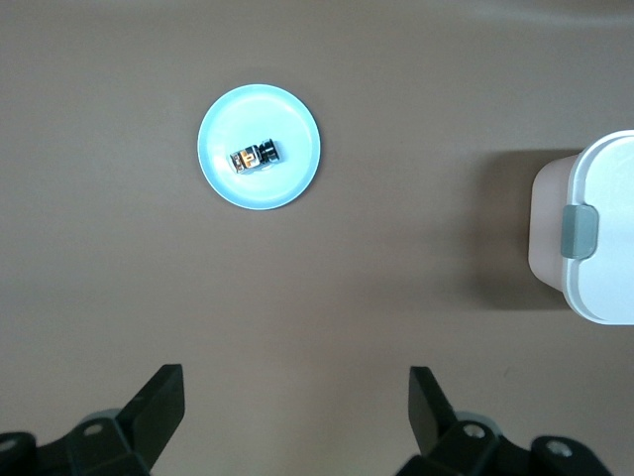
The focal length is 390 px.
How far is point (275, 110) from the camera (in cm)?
58.2
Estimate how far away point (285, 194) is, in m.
0.596
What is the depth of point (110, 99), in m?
0.586
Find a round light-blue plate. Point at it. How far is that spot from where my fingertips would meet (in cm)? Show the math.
Where the fingertips would meet: at (296, 387), depth ≈ 16.4 cm
Round light-blue plate: at (252, 114), depth ≈ 58.4 cm
Forward = object depth − fingertip depth = 58.4 − 16.4 = 42.0 cm
Right of the fingertips ≈ -9.3 cm
Down from the fingertips ≈ -25.7 cm
Distance = √(forward² + right² + down²) = √(42.0² + (-9.3)² + (-25.7)²) = 50.1 cm
